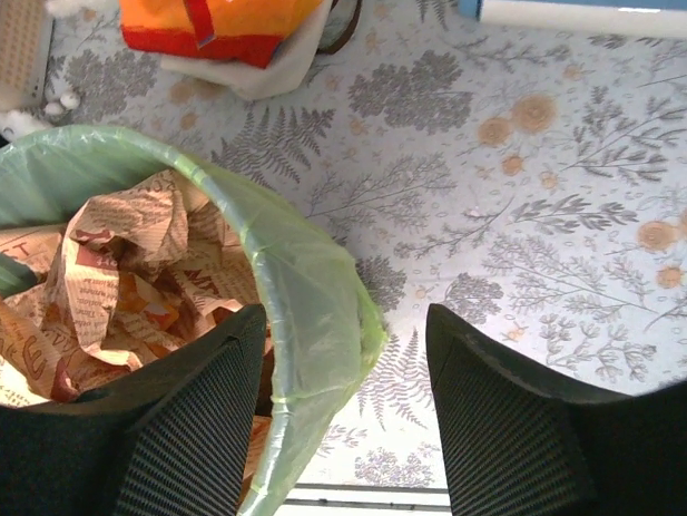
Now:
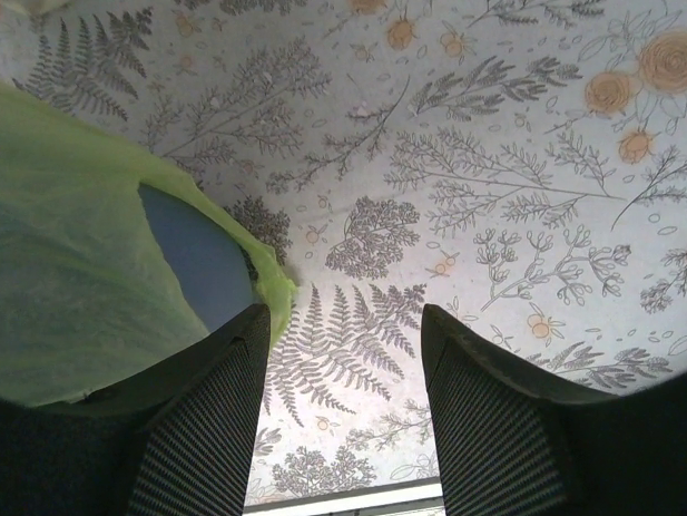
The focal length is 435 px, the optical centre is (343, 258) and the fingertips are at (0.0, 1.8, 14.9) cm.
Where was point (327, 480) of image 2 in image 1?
[396, 476]
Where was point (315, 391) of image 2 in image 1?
[400, 407]
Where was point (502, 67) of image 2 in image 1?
[581, 203]
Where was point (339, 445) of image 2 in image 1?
[410, 451]
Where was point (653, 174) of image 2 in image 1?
[680, 299]
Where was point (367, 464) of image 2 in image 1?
[430, 470]
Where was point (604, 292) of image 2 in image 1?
[631, 376]
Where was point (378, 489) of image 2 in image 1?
[433, 491]
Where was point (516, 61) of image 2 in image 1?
[592, 201]
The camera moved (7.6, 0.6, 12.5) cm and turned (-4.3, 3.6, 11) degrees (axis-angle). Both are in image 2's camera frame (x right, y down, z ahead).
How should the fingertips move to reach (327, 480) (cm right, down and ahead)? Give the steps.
Same point in image 1: (396, 476)
Lens distortion: small
Without the rotation = (396, 476) rotated by (4.3, -3.6, -11) degrees = (403, 424)
Disparity in x = 403 - 327 = 76 px
Pixels from centre = 403 - 343 = 60 px
Depth = (focal length * move right - pixels from centre * move ahead) / disparity = (435 * 7.6 - 60 * 12.5) / 76 = (3306 - 750) / 76 = 2556 / 76 = 33.6 cm
Right of the camera ~ -1.2 cm
Down from the camera ~ 17.3 cm
Offset = (right, down, depth) - fingertips = (-1.2, 17.3, 33.6) - (0.0, 1.8, 14.9) = (-1.2, 15.5, 18.7) cm
Between the fingers? no
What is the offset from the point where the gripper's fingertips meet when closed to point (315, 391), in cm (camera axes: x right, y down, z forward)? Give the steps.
Same point in image 1: (400, 407)
Lens distortion: small
Without the rotation = (400, 407) rotated by (4.3, -3.6, -11) degrees = (395, 360)
Disparity in x = 395 - 315 = 80 px
Pixels from centre = 395 - 343 = 52 px
Depth = (focal length * move right - pixels from centre * move ahead) / disparity = (435 * 7.6 - 52 * 12.5) / 80 = (3306 - 650) / 80 = 2656 / 80 = 33.2 cm
Right of the camera = (x - centre x) * depth / focal length = (315 - 343) * 33.2 / 435 = -2.1 cm
Down from the camera = (y - centre y) * depth / focal length = (391 - 258) * 33.2 / 435 = 10.2 cm
Offset = (right, down, depth) - fingertips = (-2.1, 10.2, 33.2) - (0.0, 1.8, 14.9) = (-2.1, 8.4, 18.3) cm
Between the fingers? no
